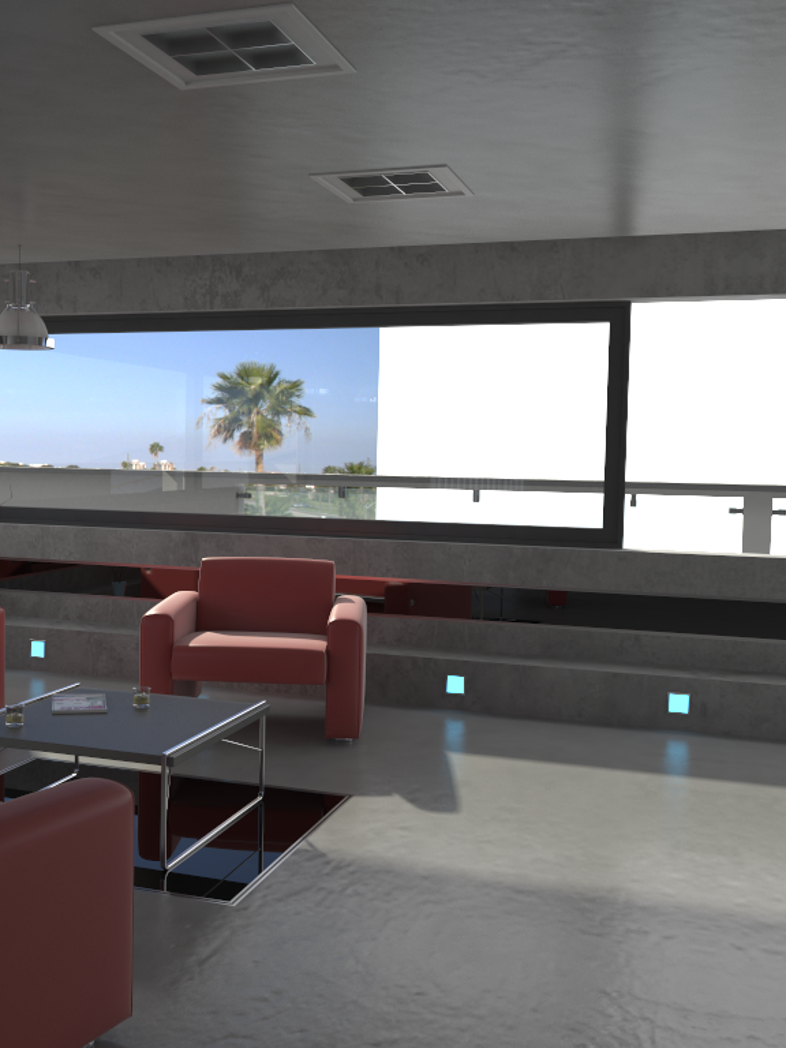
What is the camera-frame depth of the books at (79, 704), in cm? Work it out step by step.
Edge pixels: (51, 704), (106, 703)
True size across the line of sight ~ 23.7 cm
Size in the image = sqrt((106 - 51)**2 + (704 - 703)**2) = 55 px
Focal length ~ 1210 px
Depth = focal length * true size / size in the image = 1210 * 23.7 / 55 = 521.4 cm
